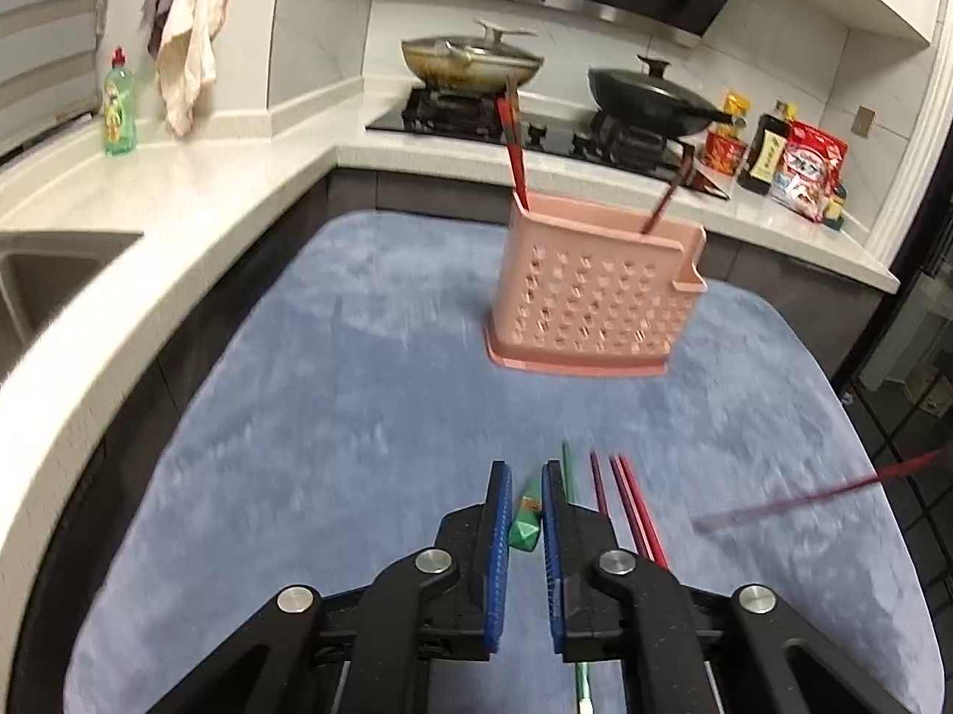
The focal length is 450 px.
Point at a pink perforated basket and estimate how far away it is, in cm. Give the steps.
Location: (595, 305)
Edges: (583, 375), (615, 206)
Apparent size = √((615 − 583)² + (375 − 206)²) = 172 px
Physical size ≈ 15.9 cm
Depth = focal length × physical size / apparent size = 450 × 15.9 / 172 = 41.6 cm
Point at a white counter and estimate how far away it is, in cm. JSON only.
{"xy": [157, 232], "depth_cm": 36.4}
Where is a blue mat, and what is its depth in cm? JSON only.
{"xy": [304, 430], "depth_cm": 30.3}
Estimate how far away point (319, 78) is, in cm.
79.0
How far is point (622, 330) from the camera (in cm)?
39.9
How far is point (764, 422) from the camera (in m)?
0.427
